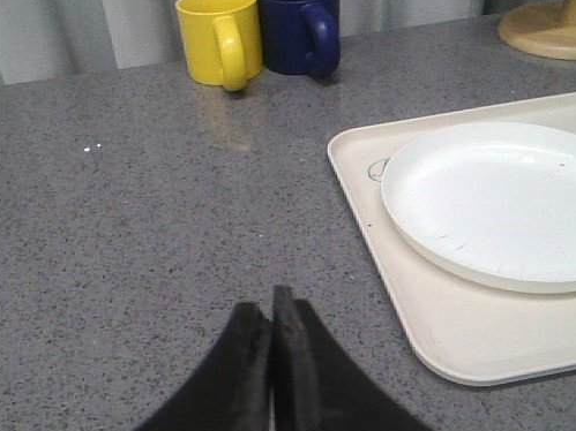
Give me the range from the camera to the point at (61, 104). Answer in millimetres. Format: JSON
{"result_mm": 613}
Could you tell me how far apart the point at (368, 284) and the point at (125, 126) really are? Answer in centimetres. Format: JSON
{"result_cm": 32}
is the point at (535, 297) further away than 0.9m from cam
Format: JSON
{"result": false}
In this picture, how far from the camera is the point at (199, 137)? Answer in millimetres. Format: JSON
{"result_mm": 537}
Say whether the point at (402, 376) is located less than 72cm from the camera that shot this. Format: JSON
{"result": true}
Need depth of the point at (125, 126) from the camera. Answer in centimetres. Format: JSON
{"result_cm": 57}
